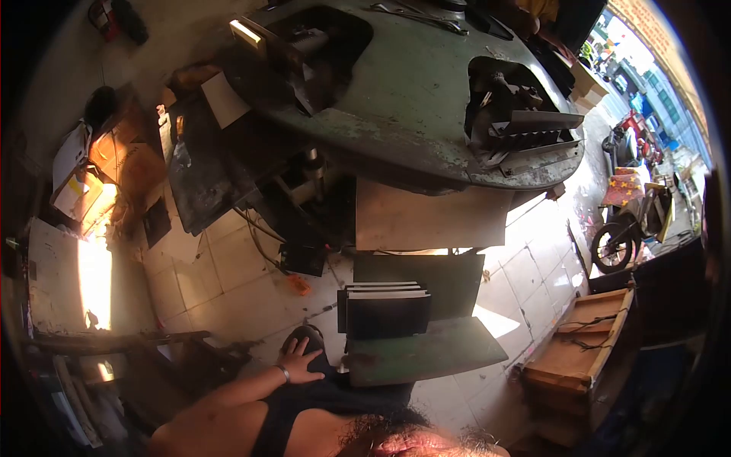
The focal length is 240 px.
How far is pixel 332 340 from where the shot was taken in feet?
3.351

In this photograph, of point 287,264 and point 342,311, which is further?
point 287,264

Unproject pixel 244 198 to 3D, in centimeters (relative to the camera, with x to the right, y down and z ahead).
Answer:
(-19.7, -5.3, 37.1)

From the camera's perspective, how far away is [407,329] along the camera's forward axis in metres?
0.648

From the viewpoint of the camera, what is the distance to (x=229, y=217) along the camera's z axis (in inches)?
44.33

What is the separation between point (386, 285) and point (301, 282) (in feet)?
1.766

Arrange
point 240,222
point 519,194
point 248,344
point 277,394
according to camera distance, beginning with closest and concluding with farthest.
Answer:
point 277,394, point 519,194, point 248,344, point 240,222

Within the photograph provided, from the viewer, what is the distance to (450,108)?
1.138 feet

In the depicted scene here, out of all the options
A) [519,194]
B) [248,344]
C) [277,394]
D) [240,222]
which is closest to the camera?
[277,394]

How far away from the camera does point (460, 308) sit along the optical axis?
718 millimetres

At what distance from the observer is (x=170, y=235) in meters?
1.037

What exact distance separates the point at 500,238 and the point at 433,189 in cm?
38.5

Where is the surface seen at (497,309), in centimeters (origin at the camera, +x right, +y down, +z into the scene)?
(75.5, 44.0, 107.9)

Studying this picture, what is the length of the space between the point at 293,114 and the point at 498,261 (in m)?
1.266

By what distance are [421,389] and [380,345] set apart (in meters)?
0.609

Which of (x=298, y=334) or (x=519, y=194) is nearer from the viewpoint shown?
(x=519, y=194)

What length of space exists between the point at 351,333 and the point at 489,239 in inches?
19.46

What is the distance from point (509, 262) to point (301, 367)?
1.230 m

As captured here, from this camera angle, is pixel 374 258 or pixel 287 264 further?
pixel 287 264

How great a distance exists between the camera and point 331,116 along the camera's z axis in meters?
0.345

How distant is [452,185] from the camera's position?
36.3cm

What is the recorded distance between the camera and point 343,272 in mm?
1136

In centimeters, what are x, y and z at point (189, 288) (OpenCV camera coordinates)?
(-90.5, 31.9, 99.2)
